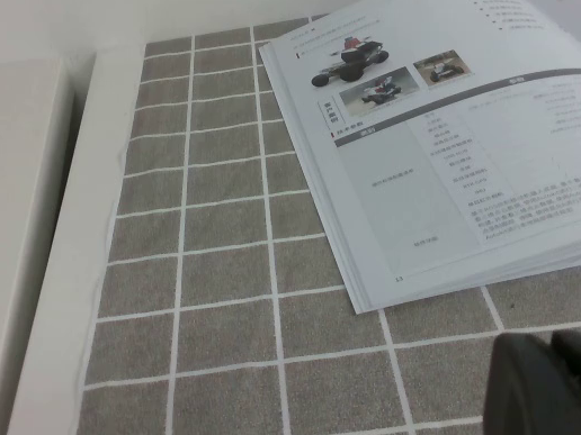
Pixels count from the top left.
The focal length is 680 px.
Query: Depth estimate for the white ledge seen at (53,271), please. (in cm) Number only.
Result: 37.2
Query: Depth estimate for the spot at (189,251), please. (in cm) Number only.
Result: 37.0
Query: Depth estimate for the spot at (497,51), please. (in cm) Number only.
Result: 46.8
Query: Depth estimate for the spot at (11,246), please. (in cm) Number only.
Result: 39.4
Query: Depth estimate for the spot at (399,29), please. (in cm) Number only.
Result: 50.8
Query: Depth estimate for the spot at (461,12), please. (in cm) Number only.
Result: 51.0
